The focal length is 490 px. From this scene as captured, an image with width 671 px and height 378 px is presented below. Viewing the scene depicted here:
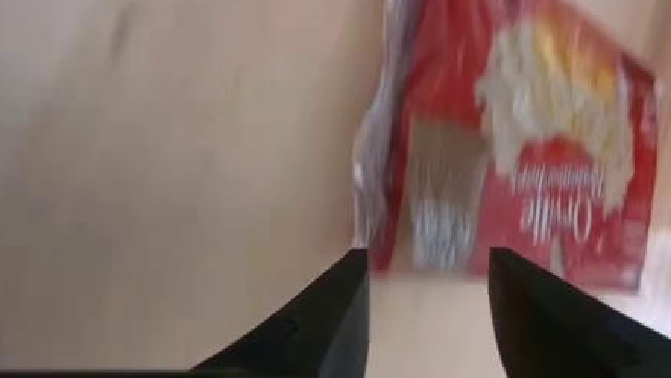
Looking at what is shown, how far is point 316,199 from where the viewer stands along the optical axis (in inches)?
4.96

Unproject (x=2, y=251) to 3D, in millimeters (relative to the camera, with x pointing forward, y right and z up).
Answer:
(90, -56, -11)

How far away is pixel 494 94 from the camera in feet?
0.485

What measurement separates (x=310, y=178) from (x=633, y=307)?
214 mm

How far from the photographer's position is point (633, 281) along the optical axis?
0.736 feet

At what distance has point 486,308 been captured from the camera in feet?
0.560

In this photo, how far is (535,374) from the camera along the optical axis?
3.07 inches

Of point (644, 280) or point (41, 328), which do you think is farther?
point (644, 280)

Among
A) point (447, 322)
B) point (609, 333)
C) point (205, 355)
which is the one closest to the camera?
point (609, 333)

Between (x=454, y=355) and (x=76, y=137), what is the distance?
0.421ft

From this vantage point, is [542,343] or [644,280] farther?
[644,280]

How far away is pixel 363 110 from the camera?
133mm

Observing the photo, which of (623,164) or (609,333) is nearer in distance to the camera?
(609,333)

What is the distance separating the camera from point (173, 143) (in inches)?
4.13

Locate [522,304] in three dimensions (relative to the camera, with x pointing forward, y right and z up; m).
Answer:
(0.082, 0.032, -0.020)

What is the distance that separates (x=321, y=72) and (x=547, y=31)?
9.0 cm

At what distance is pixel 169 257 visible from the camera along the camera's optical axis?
106mm

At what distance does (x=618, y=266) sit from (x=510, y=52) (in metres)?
0.121

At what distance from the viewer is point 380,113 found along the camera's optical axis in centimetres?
13.5

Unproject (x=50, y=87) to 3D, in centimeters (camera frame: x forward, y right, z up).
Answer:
(9.2, -5.0, 1.8)

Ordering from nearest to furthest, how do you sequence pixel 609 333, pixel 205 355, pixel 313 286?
pixel 609 333 → pixel 313 286 → pixel 205 355

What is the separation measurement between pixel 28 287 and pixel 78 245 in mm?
10

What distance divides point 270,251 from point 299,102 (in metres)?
0.037
